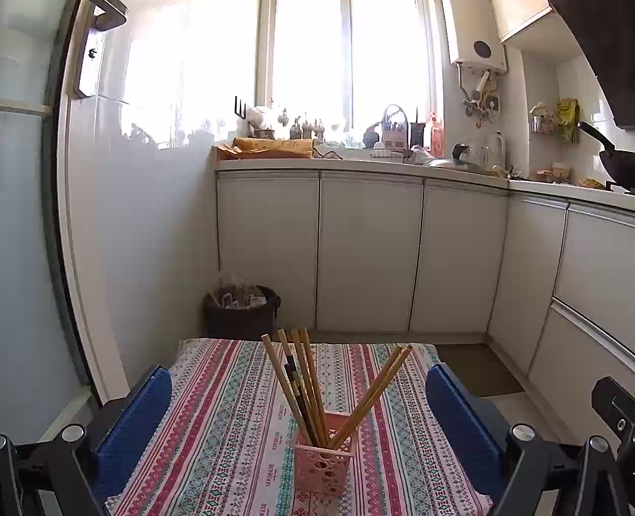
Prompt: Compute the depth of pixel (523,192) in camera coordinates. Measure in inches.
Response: Looks like 39.5 inches.

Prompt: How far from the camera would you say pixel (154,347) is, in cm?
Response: About 69.6 centimeters from the camera.

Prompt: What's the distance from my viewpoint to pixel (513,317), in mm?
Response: Approximately 1059 millimeters.

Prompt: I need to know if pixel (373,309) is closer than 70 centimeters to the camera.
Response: no

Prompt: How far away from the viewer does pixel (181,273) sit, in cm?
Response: 87.4 centimeters.

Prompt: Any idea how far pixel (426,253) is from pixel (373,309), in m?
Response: It comes to 0.310 meters.

